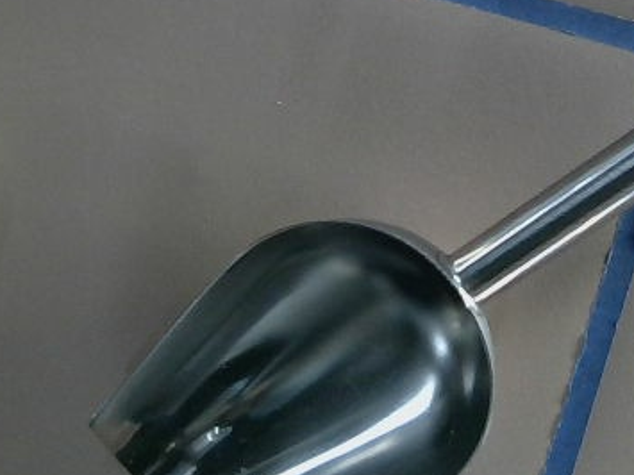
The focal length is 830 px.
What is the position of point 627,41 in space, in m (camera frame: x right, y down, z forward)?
(0.108, -0.068, 0.276)

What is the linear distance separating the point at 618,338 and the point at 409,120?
0.351ft

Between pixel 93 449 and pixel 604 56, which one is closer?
pixel 604 56

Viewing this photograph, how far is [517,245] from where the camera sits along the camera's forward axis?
24.1 cm

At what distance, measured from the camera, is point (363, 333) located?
0.273 meters

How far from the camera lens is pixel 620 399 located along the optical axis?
0.933 ft

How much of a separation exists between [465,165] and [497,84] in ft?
0.101

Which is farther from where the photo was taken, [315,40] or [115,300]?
[115,300]

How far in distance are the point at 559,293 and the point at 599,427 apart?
0.049 meters

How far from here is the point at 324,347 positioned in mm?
277

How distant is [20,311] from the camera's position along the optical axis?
12.73 inches

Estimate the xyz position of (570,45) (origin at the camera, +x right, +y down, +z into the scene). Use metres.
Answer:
(0.089, -0.067, 0.280)

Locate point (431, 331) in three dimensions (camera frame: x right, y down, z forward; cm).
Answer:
(3.7, 3.0, 26.5)

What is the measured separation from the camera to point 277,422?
0.286m

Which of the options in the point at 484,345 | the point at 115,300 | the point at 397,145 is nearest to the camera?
the point at 484,345

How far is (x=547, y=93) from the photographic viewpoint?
0.927ft

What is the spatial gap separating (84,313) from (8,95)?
0.086 meters

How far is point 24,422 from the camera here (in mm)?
326

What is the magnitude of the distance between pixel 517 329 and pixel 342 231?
79 millimetres

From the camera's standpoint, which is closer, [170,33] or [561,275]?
[561,275]

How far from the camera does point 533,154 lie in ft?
0.935

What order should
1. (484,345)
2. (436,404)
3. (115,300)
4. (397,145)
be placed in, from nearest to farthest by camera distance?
1. (484,345)
2. (436,404)
3. (397,145)
4. (115,300)

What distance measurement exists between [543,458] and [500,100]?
128 millimetres
